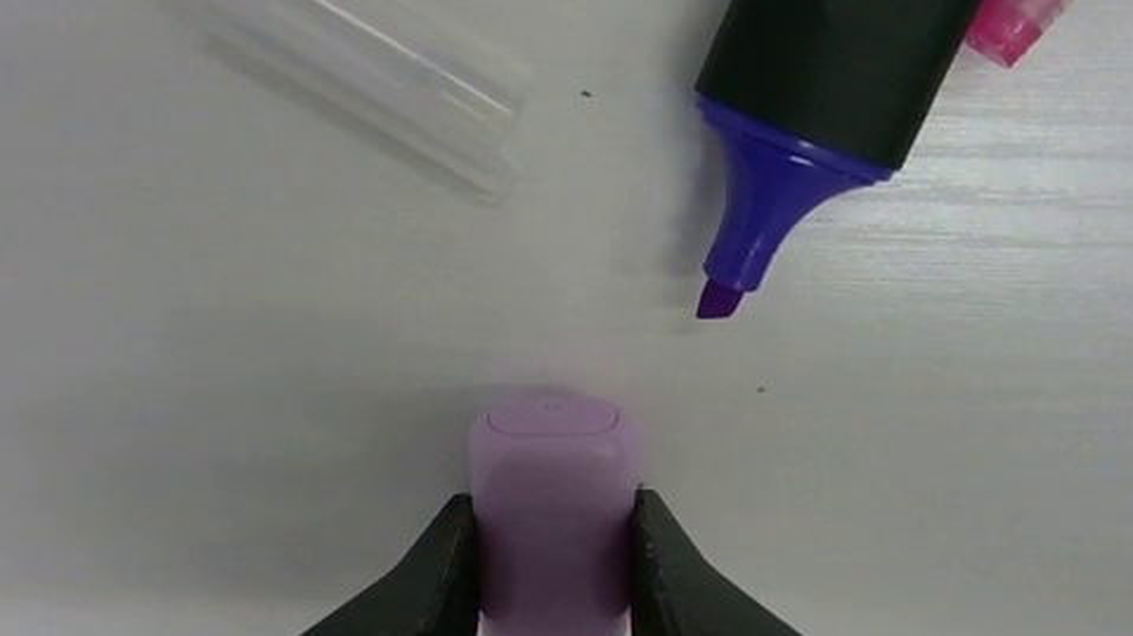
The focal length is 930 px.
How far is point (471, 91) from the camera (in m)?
0.119
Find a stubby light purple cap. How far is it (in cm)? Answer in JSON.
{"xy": [552, 455], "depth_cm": 12.5}
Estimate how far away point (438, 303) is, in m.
0.133
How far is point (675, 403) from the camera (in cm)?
14.0
